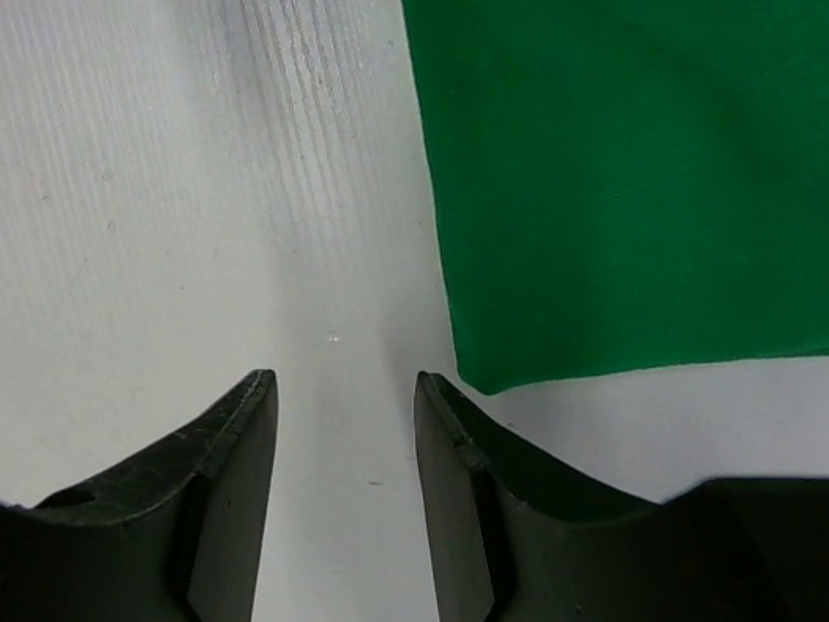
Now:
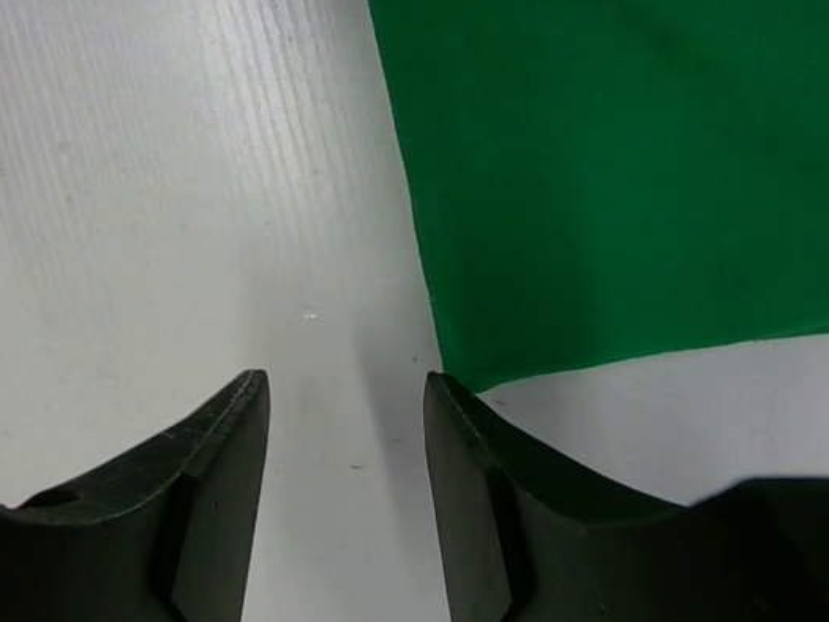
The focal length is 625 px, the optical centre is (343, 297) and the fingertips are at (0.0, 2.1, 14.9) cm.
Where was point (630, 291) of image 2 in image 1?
[639, 308]
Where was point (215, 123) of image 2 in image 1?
[249, 158]
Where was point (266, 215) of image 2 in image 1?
[294, 244]
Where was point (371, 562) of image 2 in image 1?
[389, 568]
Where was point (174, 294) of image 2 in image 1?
[206, 316]
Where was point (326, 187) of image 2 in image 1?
[351, 219]
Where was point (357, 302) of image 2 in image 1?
[379, 326]
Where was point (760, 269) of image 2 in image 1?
[763, 292]
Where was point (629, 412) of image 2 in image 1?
[637, 420]
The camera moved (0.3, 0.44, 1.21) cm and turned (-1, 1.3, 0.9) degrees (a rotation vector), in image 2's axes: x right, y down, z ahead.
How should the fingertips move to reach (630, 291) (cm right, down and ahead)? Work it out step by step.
Match in image 1: (639, 308)
Lens distortion: small
Without the rotation = (639, 308) rotated by (1, -1.3, -0.9) degrees = (622, 293)
Shift in x = 622 - 630 = -8 px, too small to triangulate
Estimated depth ≈ 16.9 cm
Right of the camera = (x - centre x) · depth / focal length = (630 - 343) · 16.9 / 625 = 7.8 cm
Down from the camera = (y - centre y) · depth / focal length = (291 - 297) · 16.9 / 625 = -0.2 cm
Offset = (right, down, depth) - fingertips = (7.8, -0.2, 16.9) - (0.0, 2.1, 14.9) = (7.8, -2.3, 2.0) cm
Would closing now pinch that exact spot? no
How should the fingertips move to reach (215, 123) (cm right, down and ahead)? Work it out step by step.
Match in image 1: (249, 158)
Lens distortion: small
Without the rotation = (249, 158) rotated by (1, -1.3, -0.9) degrees = (232, 148)
Shift in y = 148 - 123 = 25 px
Pixels from centre = 148 - 297 = -149 px
Depth = (focal length · move down - pixels from centre · move ahead) / shift = (625 · 0.44 - (-149) · 1.21) / 25 = (275 - (-180.29)) / 25 = 455.29 / 25 = 18.2 cm
Right of the camera = (x - centre x) · depth / focal length = (215 - 343) · 18.2 / 625 = -3.7 cm
Down from the camera = (y - centre y) · depth / focal length = (123 - 297) · 18.2 / 625 = -5.1 cm
Offset = (right, down, depth) - fingertips = (-3.7, -5.1, 18.2) - (0.0, 2.1, 14.9) = (-3.7, -7.2, 3.3) cm
Would closing now pinch that exact spot? no
